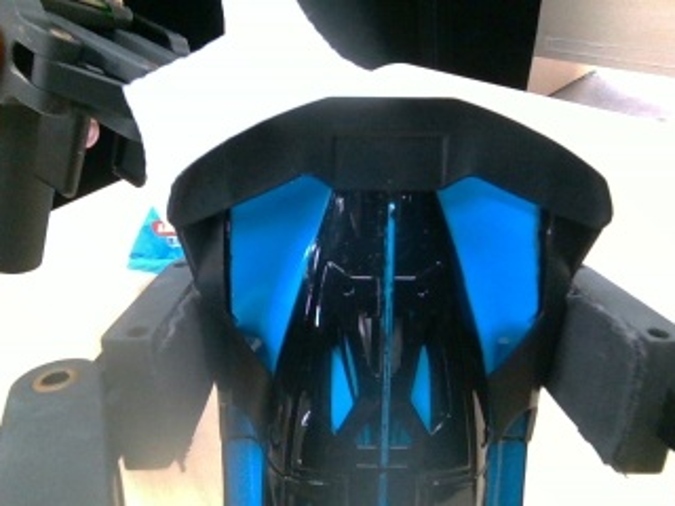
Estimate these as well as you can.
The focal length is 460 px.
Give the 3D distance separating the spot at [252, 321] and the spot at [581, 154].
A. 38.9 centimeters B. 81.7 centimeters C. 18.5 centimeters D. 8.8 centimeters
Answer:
A
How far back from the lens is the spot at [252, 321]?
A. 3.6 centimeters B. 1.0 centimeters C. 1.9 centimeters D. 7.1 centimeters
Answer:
D
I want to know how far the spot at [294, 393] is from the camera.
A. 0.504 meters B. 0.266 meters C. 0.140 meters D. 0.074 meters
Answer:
D
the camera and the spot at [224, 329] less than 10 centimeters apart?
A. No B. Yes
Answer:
B
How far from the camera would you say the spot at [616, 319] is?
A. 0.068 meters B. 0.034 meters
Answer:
A
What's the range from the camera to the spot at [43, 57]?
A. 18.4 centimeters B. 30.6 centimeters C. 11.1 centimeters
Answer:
C
